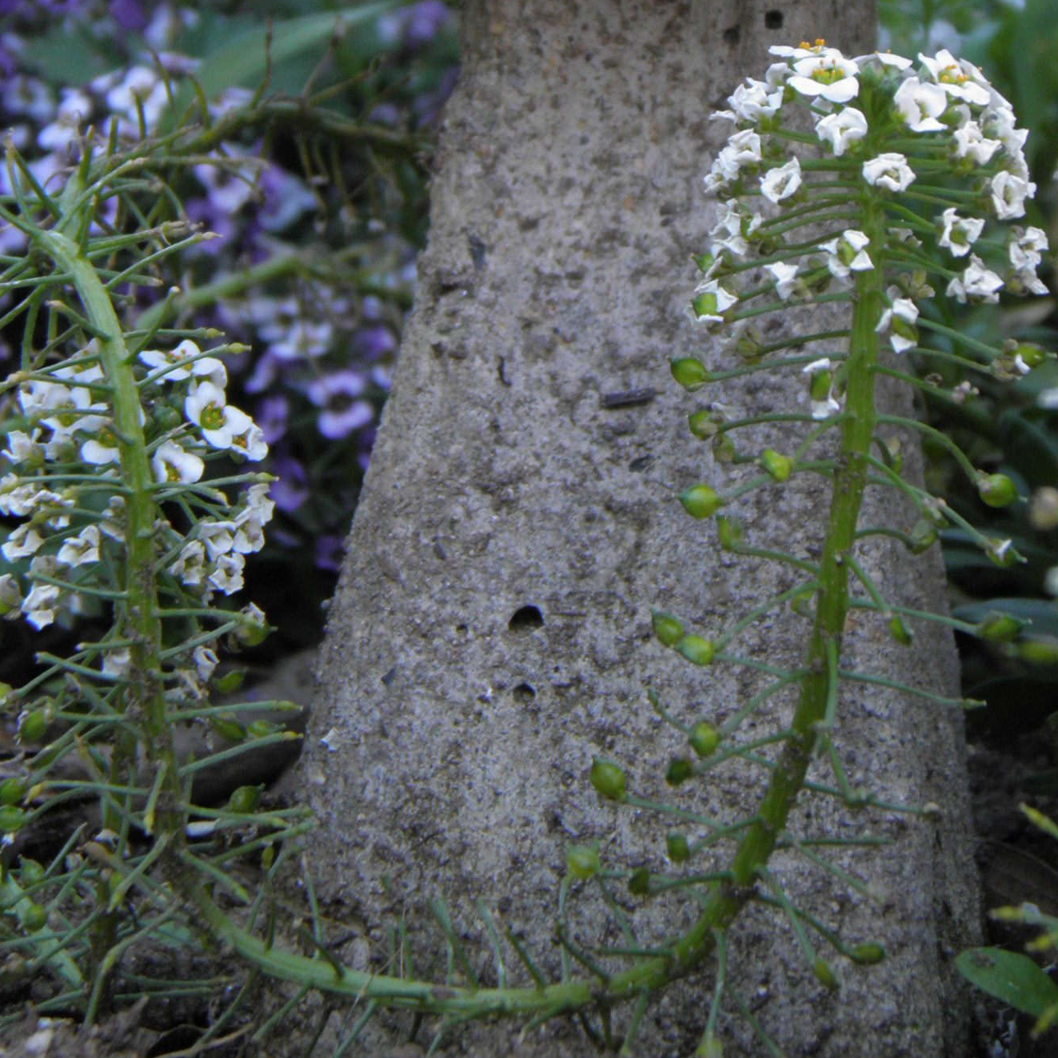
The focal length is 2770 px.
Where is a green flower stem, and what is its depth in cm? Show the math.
Location: (133, 519)
Endpoints: (72, 187), (176, 826)
Size in pixels = √((176 - 72)² + (826 - 187)²) = 647 px
Real size ≈ 5.5 cm
Distance from the camera = focal length · real size / size in pixels = 2770 · 5.5 / 647 = 23.5 cm
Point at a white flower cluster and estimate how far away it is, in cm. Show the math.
Location: (862, 175)
Endpoints: (714, 228), (1021, 150)
Size in pixels = √((1021 - 714)² + (228 - 150)²) = 317 px
Real size ≈ 2.6 cm
Distance from the camera = focal length · real size / size in pixels = 2770 · 2.6 / 317 = 22.7 cm
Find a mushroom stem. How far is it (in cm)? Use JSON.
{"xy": [585, 339], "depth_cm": 26.8}
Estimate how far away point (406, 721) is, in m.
0.266
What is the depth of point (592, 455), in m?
0.266
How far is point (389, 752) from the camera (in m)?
0.266
